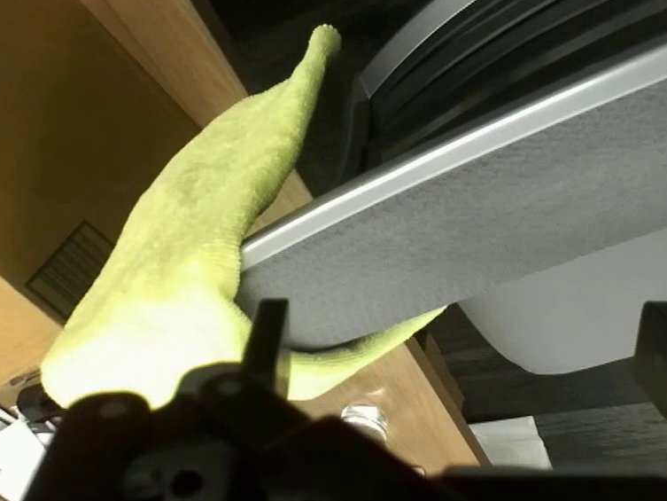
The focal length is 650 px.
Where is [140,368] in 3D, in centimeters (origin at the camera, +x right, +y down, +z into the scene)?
(-8.2, 5.0, 27.9)

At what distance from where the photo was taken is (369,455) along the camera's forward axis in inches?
3.58

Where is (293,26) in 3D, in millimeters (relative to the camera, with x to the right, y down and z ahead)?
(-82, -463, 1331)

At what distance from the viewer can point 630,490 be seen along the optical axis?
0.304ft

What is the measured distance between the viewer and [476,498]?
0.089m

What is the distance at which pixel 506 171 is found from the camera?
0.194 m

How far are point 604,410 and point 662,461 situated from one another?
0.811ft

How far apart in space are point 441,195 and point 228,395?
4.48 inches

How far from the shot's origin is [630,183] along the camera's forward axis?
0.617 feet

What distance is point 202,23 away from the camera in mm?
565

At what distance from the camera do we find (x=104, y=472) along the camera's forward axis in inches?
3.68

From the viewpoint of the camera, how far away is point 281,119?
295 mm

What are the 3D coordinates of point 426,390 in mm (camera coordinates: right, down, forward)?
(114, 171, 799)

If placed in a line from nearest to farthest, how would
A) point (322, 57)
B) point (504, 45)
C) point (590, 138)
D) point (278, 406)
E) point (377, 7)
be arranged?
1. point (278, 406)
2. point (590, 138)
3. point (322, 57)
4. point (504, 45)
5. point (377, 7)

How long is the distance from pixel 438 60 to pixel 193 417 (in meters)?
0.687

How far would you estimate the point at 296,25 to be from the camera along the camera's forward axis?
4.359ft

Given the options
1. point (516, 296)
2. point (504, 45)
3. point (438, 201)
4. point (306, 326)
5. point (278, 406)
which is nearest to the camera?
point (278, 406)

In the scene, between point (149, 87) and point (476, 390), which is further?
point (476, 390)

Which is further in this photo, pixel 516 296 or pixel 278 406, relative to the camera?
pixel 516 296

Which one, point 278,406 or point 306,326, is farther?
point 306,326

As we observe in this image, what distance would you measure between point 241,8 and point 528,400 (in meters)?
1.233

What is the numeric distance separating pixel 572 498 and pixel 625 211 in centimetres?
12.6

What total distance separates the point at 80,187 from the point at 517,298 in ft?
1.730
